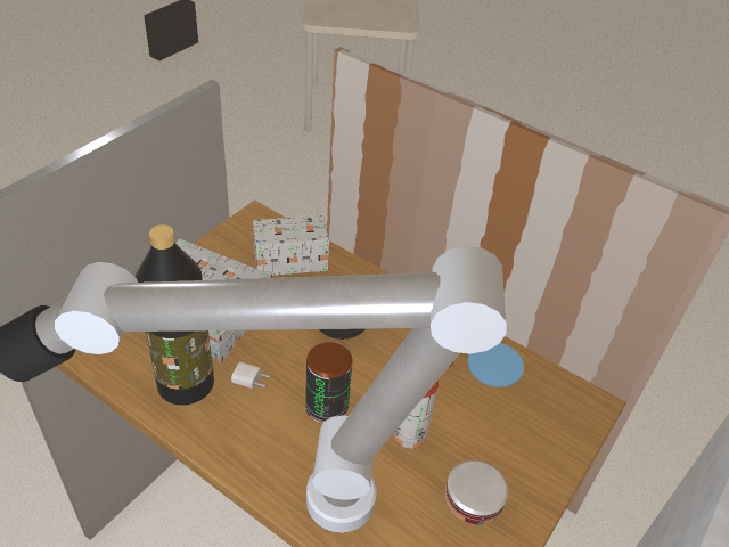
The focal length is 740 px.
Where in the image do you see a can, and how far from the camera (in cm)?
(476, 492), 101.6 cm

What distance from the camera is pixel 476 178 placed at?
57.88 inches

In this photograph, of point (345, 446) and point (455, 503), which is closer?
point (345, 446)

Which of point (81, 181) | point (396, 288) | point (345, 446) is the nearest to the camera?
point (396, 288)

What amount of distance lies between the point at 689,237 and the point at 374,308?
76.5cm

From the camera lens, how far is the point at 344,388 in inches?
42.16

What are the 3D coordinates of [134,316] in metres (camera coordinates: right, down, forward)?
(-0.254, 0.047, 0.817)

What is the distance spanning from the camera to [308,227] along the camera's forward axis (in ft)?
4.37

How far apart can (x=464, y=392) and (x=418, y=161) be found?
556 mm

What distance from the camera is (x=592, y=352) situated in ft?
5.05

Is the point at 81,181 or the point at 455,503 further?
the point at 81,181

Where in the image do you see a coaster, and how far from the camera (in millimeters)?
(497, 366), 1221 millimeters

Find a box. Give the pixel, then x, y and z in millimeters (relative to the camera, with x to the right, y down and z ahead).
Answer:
[291,245], at (-130, -49, 1302)

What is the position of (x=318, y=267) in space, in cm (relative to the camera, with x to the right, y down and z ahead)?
(-8.5, -1.1, 135.2)

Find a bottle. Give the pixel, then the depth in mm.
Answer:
[175,350], 1040 mm

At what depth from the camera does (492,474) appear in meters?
1.04

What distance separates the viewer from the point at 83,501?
1.65 m

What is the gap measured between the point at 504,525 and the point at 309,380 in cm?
33.9

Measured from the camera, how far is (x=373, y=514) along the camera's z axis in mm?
1021

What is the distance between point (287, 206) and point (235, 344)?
59.15 inches

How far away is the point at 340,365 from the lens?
105.0cm
